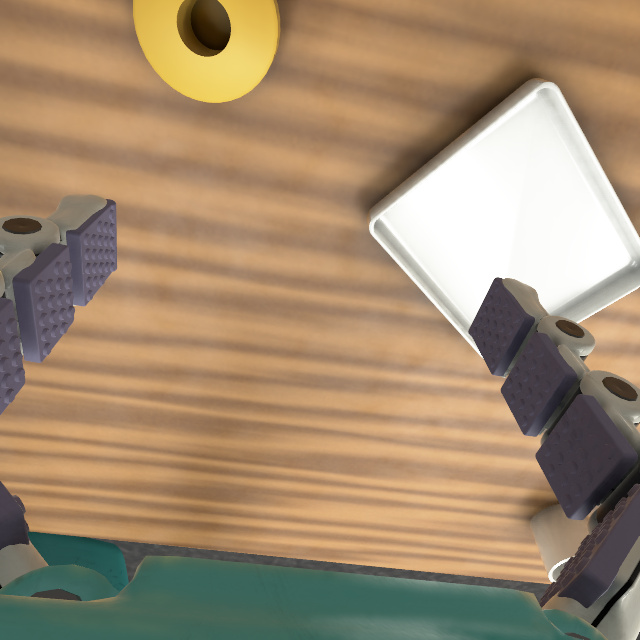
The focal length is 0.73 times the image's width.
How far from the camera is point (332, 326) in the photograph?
15.69 inches

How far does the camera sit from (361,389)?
440 millimetres

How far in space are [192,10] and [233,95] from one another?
55 mm

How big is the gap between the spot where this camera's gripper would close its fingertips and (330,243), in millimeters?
211

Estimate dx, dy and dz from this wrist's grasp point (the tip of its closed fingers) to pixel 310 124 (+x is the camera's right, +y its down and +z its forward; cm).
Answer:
(-0.3, -11.2, 15.8)

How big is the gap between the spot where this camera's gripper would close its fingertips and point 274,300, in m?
0.236

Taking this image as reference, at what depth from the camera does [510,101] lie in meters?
0.288

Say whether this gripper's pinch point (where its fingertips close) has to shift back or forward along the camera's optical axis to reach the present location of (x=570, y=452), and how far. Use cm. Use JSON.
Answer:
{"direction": "back", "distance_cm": 4.3}

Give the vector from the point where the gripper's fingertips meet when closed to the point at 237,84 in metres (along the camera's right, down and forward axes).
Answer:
(-0.043, -0.117, 0.116)

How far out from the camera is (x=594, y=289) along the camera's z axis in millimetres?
378

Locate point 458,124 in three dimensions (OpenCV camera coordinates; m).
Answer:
(0.091, -0.128, 0.308)

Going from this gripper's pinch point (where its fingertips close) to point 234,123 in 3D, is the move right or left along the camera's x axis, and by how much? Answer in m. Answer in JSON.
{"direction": "left", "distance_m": 0.052}

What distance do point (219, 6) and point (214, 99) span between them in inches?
2.09

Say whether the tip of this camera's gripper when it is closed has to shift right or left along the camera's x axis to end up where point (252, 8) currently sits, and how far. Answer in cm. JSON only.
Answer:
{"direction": "left", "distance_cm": 3.1}

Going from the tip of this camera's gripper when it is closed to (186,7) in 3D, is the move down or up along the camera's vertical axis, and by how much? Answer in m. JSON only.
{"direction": "up", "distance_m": 0.154}

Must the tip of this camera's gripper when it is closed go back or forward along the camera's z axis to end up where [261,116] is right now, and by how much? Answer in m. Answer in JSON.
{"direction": "forward", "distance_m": 0.154}

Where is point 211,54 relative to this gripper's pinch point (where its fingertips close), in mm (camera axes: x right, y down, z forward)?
(-57, -132, 114)

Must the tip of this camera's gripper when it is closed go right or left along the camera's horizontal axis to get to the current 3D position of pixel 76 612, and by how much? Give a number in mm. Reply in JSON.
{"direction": "left", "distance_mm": 16}

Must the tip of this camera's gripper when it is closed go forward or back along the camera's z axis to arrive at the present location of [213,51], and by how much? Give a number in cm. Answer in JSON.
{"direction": "forward", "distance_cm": 12.7}

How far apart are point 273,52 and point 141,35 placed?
0.070 metres
